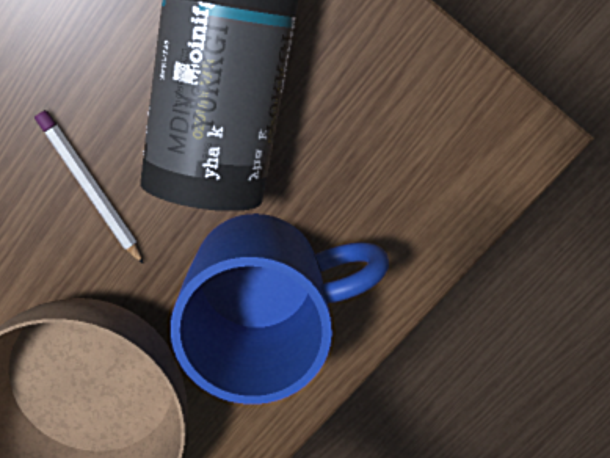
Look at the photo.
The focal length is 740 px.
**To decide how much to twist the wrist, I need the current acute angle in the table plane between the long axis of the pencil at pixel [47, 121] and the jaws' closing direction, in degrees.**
60

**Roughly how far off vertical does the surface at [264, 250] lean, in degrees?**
0

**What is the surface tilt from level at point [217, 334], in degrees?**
88

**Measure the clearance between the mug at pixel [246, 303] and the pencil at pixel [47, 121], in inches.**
1.1

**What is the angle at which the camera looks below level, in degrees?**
73

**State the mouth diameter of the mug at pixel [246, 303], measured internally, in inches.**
2.6

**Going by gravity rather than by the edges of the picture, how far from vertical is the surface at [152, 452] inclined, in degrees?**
19

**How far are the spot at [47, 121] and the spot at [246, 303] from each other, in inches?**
5.9

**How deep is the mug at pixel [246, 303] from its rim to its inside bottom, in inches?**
3.0

